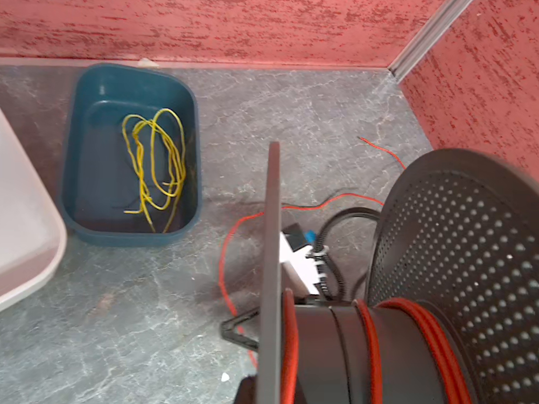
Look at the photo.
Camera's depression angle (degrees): 54°
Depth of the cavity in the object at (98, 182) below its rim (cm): 6.2 cm
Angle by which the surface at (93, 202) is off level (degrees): 2°
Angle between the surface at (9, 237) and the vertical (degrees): 87°
